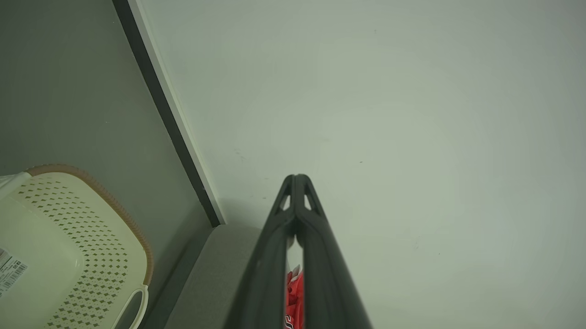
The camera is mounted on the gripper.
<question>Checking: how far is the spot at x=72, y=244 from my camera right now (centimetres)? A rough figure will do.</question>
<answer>38 centimetres.</answer>
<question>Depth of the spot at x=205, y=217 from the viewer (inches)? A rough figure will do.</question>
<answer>33 inches.</answer>
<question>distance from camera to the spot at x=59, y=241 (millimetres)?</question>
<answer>368 millimetres.</answer>
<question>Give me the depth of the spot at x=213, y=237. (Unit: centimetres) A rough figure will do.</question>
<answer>74 centimetres.</answer>
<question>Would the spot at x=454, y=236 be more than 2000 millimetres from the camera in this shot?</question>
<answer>No.</answer>
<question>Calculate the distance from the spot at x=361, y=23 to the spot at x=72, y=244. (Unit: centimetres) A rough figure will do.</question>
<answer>73 centimetres.</answer>
